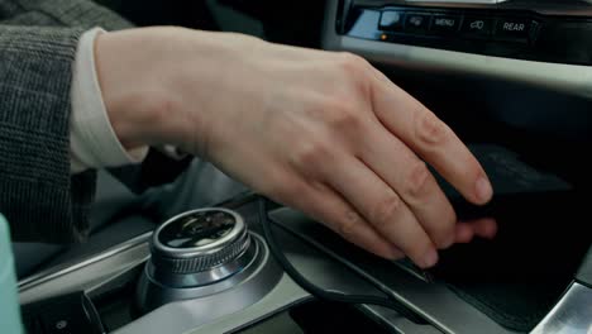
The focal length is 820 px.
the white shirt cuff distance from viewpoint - 16.7 inches
